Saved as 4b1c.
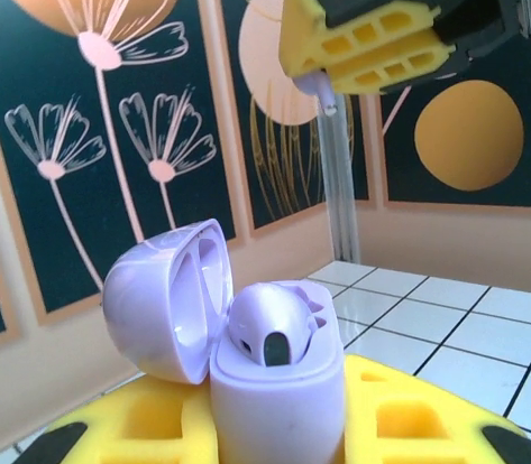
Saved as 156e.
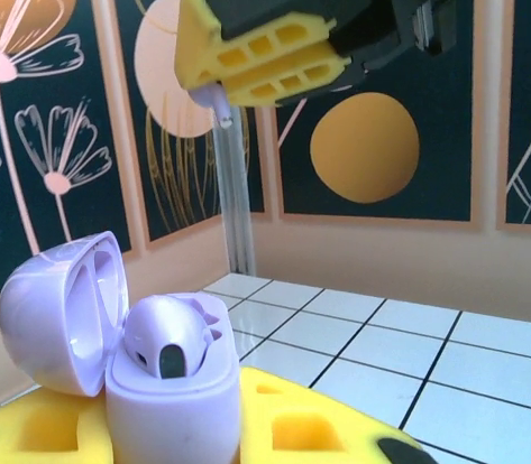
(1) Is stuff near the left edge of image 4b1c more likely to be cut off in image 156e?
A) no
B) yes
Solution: B
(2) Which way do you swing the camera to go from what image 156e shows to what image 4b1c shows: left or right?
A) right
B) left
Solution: B
